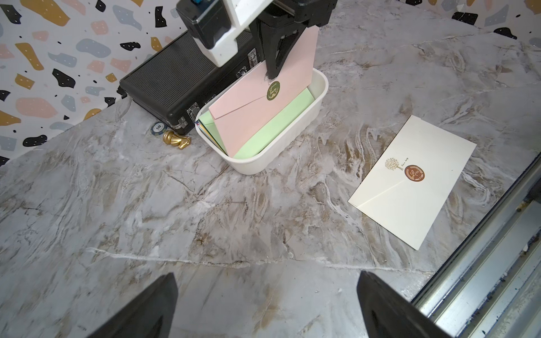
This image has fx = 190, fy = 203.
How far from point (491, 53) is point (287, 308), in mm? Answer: 648 mm.
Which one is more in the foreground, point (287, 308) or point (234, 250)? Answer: Point (287, 308).
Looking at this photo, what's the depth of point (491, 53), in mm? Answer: 418 mm.
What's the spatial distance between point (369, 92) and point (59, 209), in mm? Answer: 670 mm.
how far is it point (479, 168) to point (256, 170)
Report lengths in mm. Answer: 364 mm.
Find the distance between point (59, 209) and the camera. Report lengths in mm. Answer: 372 mm.
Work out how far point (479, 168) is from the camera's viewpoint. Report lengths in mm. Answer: 308 mm.
